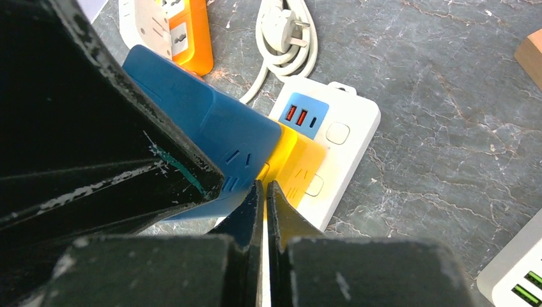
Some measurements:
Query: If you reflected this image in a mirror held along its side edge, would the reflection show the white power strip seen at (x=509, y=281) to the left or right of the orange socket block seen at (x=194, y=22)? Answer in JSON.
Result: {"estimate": "left"}
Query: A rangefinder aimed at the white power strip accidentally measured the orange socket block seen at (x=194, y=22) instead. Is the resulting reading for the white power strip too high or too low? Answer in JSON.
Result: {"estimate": "too high"}
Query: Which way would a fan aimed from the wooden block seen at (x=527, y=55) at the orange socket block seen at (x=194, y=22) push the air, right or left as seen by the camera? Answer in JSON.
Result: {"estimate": "left"}
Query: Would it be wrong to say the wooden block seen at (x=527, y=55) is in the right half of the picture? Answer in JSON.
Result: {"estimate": "no"}
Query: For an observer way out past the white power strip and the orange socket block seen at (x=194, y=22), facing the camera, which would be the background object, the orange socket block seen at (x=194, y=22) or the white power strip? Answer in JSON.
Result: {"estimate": "the white power strip"}
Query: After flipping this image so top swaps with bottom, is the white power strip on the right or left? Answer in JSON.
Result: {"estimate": "right"}
